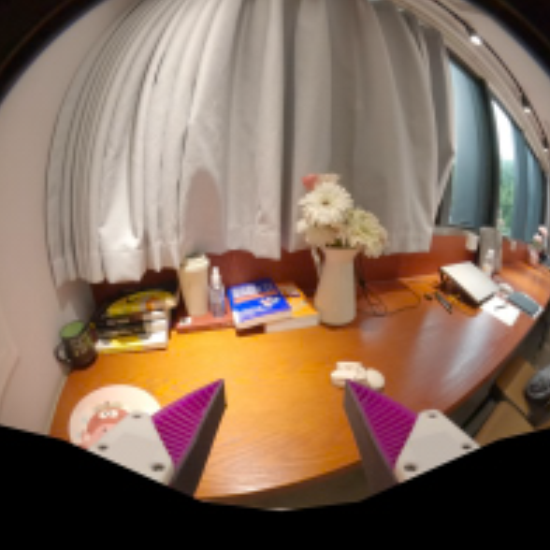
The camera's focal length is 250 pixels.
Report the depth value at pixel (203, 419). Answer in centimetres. 10.2 cm
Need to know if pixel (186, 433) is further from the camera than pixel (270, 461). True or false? false
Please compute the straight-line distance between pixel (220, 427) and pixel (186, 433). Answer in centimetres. 32.4 cm
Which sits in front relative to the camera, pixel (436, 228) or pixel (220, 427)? pixel (220, 427)
